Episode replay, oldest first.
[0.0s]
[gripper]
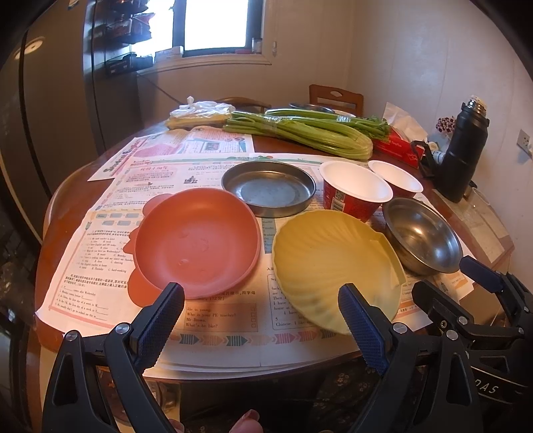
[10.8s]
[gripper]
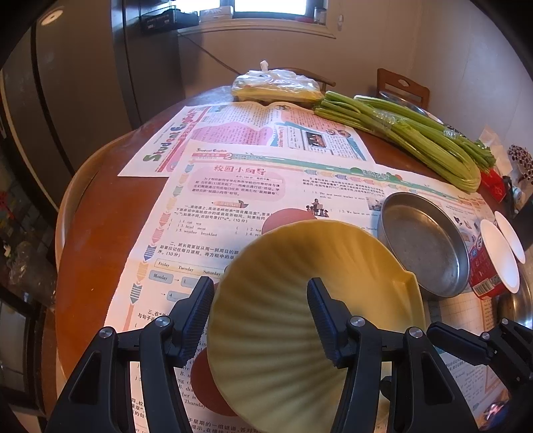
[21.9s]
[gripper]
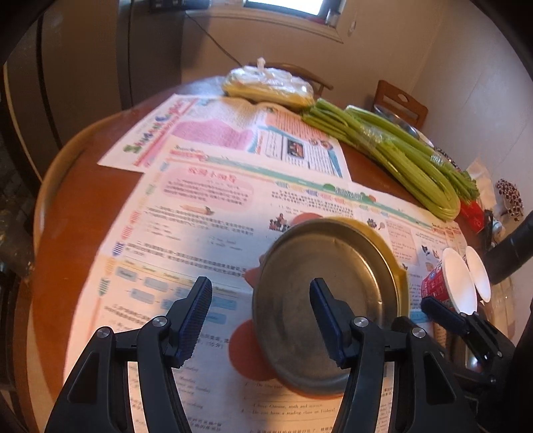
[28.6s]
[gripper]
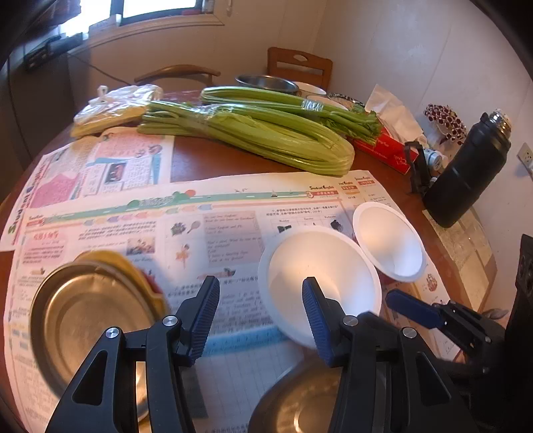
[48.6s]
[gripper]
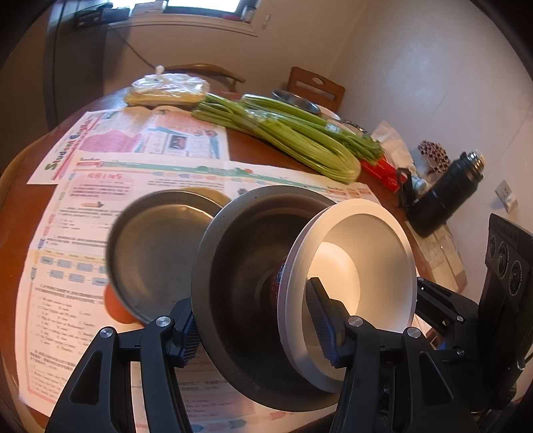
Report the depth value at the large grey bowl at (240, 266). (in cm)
11.7 cm.
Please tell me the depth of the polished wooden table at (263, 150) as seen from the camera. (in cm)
40.0 cm.
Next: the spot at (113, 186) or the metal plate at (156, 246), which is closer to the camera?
The metal plate at (156, 246).
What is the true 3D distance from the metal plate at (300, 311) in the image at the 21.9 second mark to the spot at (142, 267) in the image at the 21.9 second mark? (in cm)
13.7 cm.
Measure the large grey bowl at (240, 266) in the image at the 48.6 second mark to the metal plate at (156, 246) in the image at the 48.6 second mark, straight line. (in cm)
10.6 cm.
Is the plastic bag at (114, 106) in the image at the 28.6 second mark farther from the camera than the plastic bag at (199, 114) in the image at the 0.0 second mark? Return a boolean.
False
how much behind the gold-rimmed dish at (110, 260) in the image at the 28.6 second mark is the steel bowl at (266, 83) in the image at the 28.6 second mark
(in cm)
32.2 cm.
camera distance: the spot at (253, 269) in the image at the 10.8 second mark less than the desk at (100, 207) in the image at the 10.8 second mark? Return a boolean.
True
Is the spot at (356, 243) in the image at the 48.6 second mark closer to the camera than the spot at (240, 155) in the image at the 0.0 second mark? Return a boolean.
True
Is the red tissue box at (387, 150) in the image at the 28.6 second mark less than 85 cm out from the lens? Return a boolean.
True
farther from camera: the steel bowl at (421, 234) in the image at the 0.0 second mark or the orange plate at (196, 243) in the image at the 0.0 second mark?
The steel bowl.
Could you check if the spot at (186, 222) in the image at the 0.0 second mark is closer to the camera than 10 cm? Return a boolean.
False
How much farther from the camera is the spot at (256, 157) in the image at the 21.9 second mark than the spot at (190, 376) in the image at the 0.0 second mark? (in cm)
14.9 cm.
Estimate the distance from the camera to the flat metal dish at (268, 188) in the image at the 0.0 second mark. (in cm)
31.1 cm.
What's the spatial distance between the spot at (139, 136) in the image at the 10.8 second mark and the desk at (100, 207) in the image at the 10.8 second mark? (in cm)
18.5 cm.
